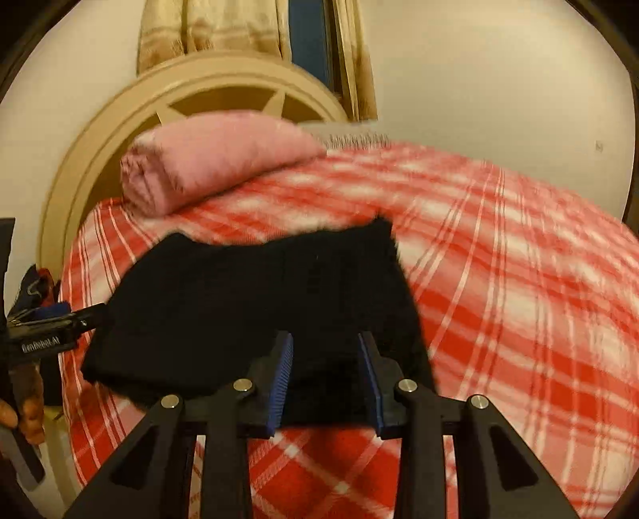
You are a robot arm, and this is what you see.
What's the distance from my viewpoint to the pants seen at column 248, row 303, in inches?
Somewhere near 7.1 inches.
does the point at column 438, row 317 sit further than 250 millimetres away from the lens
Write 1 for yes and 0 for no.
0
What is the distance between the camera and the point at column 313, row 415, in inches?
About 5.2 inches.
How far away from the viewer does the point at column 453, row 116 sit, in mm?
It's about 1217 millimetres away.
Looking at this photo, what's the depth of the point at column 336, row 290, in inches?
I'd say 6.6 inches.
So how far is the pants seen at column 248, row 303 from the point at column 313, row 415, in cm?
Just about 9.4 centimetres.
